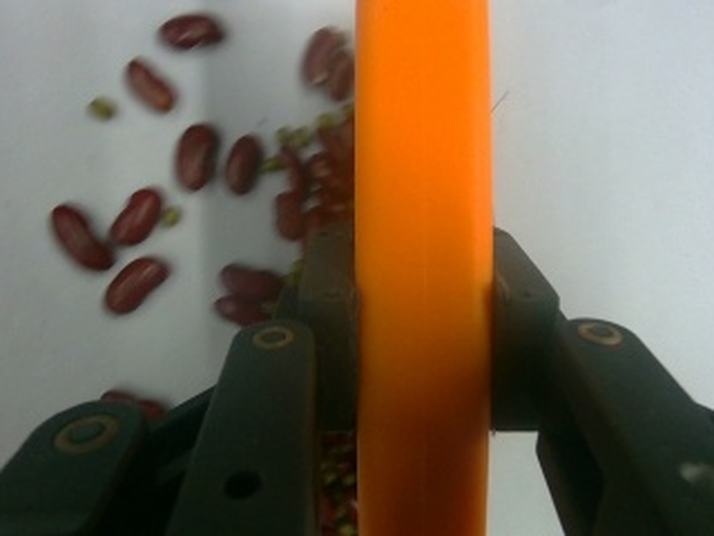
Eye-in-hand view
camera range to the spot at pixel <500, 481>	168 millimetres
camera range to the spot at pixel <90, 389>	119 millimetres
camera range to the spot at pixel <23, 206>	113 millimetres
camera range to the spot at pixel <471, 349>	66 millimetres
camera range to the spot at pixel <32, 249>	114 millimetres
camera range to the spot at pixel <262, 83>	133 millimetres
